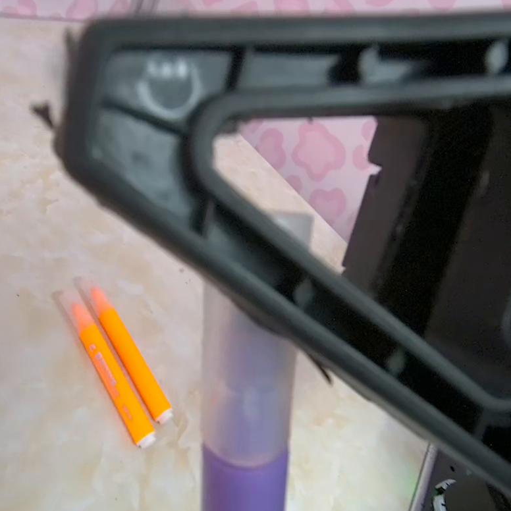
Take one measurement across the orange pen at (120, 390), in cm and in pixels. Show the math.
Actual size ≈ 13.8 cm
Endpoints: (67, 291), (149, 445)
Size in the image = √((149 − 67)² + (445 − 291)²) = 174 px
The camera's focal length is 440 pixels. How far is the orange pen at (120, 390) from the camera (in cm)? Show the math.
Distance from the camera = focal length × actual size ÷ size in the image = 440 × 13.8 ÷ 174 = 34.9 cm
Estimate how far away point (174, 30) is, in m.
0.046
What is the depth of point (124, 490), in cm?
30.4
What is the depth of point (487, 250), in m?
0.068
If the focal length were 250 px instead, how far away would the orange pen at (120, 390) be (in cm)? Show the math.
Distance from the camera = focal length × actual size ÷ size in the image = 250 × 13.8 ÷ 174 = 19.8 cm
